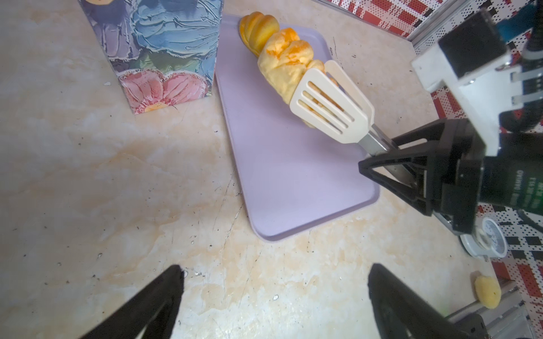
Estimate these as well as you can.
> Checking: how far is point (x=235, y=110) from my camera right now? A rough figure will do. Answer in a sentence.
Point (x=235, y=110) appears at a camera distance of 31cm.
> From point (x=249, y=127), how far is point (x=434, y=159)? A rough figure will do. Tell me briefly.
Straight-line distance, point (x=249, y=127) to point (x=434, y=159): 24cm.
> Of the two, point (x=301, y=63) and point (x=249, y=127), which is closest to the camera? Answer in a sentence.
Of point (x=301, y=63) and point (x=249, y=127), the lower depth value goes to point (x=301, y=63).
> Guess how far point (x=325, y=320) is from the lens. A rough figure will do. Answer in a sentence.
Point (x=325, y=320) has a depth from the camera of 27cm.
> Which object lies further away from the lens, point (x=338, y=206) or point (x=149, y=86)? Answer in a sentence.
Between point (x=149, y=86) and point (x=338, y=206), the one that lies farther from the camera is point (x=338, y=206).
